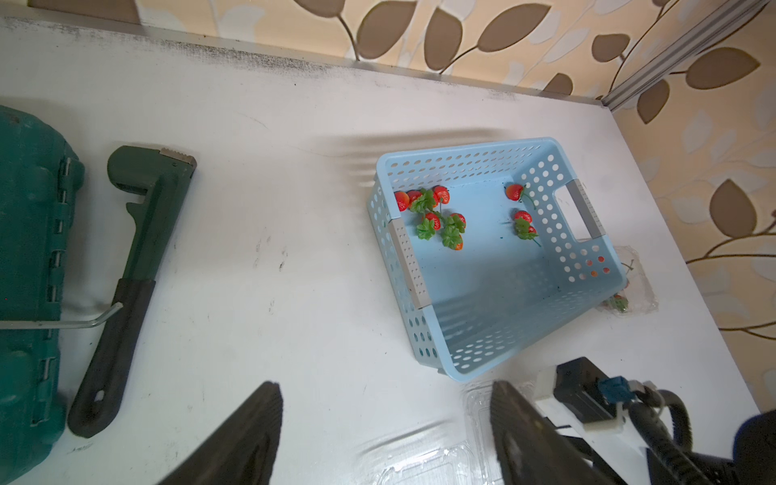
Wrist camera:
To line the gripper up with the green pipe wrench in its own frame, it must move 27mm up.
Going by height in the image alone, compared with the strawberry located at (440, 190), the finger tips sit lower.
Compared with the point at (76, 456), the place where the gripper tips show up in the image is higher.
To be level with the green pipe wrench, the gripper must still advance 187mm.
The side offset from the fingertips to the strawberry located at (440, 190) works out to 74mm right.
